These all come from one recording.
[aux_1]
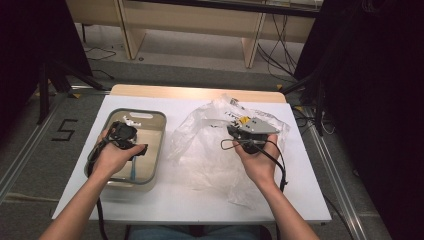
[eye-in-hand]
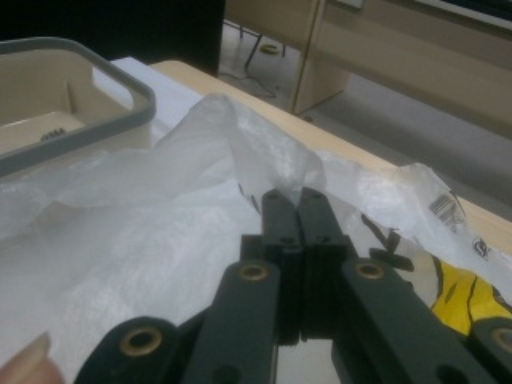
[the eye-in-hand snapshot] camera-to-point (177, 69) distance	60.9 cm
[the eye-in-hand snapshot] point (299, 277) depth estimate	8.0 cm
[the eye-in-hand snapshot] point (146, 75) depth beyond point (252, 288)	48.3 cm
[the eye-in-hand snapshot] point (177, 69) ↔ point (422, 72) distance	118.2 cm
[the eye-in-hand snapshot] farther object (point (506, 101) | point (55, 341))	point (506, 101)
